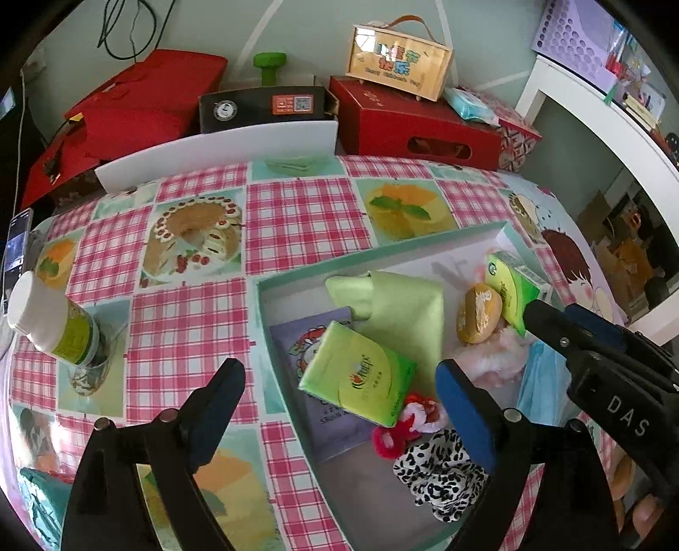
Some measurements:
- Can you tell how far the green soft tissue pack at (359,379) is from the camera? Give it in meters. Round it.
- 0.15 m.
- How long would a straight line from point (259,224) to the folded pale-green cloth at (403,314) be? Give it in meters. Round it.
- It comes to 0.17 m.
- As seen in the photo, which lies farther from the camera: the folded pale-green cloth at (403,314) or the black-and-white leopard-print fabric at (441,475)?
- That would be the folded pale-green cloth.
- How do point (550,343) and point (149,408) compare, which is closer to the camera?
- Pretty sure it's point (550,343).
- What's the camera's distance to the shallow teal-rimmed white tray at (382,250)? Give it in meters. Round it.
- Around 0.22 m.
- Which has the larger distance to the camera, point (317,479) or point (322,165)?
- Point (322,165) is the more distant one.
- When you look at this picture and think about how far things are from the camera, which would you say is nearer, point (259,224) or point (356,396)?
- Point (356,396) is in front.
